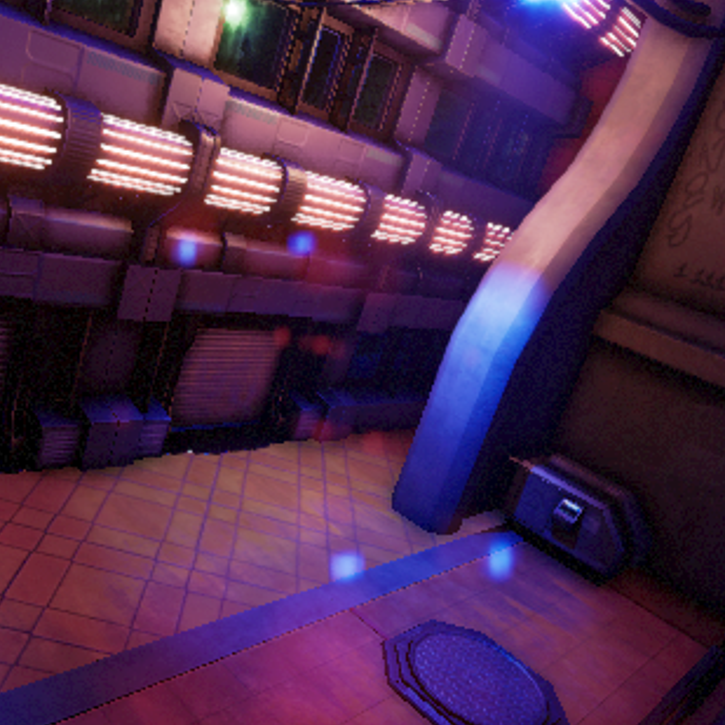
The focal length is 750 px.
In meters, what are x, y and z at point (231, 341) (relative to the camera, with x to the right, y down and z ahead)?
(-2.20, -0.34, 12.37)

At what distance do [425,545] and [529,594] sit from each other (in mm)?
1653

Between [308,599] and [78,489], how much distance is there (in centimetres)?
340

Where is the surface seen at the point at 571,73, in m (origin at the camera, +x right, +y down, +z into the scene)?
(4.36, -6.06, 16.28)

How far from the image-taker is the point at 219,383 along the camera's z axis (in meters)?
12.6

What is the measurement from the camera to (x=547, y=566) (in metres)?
12.3

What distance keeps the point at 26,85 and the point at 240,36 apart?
11.5 ft

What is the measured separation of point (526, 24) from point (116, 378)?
10085 millimetres

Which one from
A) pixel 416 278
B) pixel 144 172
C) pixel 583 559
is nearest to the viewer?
pixel 144 172

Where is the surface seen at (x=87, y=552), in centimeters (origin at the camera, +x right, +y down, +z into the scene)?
(-320, 222, 850)

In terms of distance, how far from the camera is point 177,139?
8895mm

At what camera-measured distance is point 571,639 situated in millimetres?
10318

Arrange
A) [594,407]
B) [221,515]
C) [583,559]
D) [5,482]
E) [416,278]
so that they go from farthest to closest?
[416,278] > [594,407] > [583,559] > [221,515] > [5,482]

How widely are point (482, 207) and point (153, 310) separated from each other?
7.73 metres

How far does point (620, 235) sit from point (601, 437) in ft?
11.9

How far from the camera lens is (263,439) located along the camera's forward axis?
1330cm

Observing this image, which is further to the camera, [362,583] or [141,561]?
[362,583]

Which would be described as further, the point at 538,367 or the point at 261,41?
the point at 538,367

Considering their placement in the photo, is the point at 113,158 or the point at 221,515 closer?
the point at 113,158

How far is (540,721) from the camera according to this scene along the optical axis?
8.17 m

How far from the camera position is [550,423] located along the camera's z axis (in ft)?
46.2

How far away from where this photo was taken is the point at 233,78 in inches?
407

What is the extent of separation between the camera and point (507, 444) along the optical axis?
42.8ft
